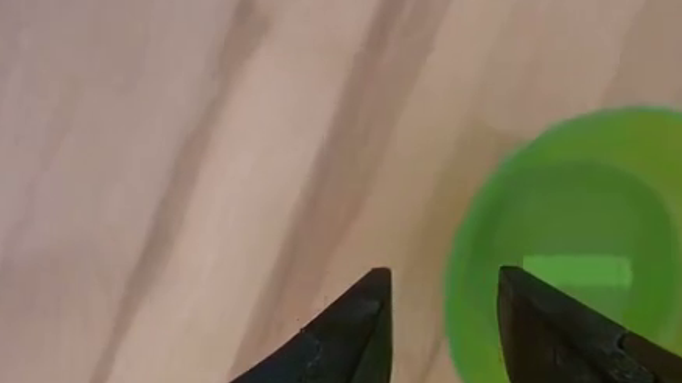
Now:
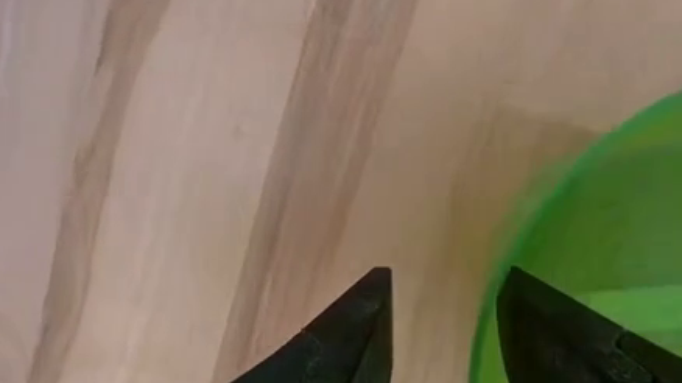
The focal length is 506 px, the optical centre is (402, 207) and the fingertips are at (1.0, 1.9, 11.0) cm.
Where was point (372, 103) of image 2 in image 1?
[390, 117]
